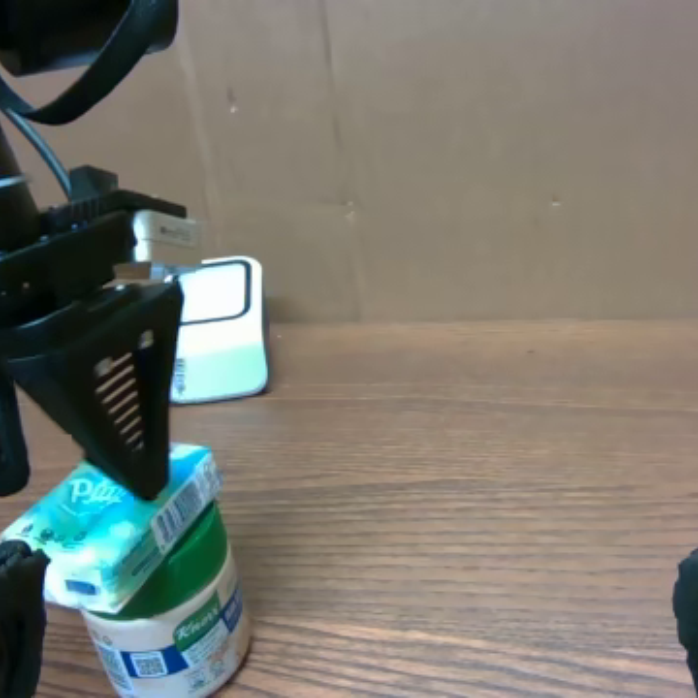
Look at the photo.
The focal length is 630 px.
- how far forward along the gripper's pointing direction is the black barcode seen at x=113, y=662 relative to the finger tips
A rough figure will do. Don't use digits.
- eleven centimetres
- how far forward along the gripper's pointing direction is the pale green packet relative to the finger tips
A rough figure will do. Don't use digits.
- ten centimetres
- For the fingers to point straight at the black barcode seen at x=113, y=662, how much horizontal and vertical travel is needed? A rough figure will do. Don't use digits.
- left eleven centimetres / down fifteen centimetres
- Checking alignment with the pale green packet: does the arm go left or right?
- left
